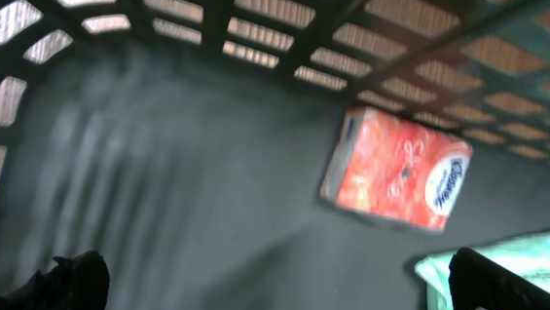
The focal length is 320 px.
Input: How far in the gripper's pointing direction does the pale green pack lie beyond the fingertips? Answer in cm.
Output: 8.4 cm
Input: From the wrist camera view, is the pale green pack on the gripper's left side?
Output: no
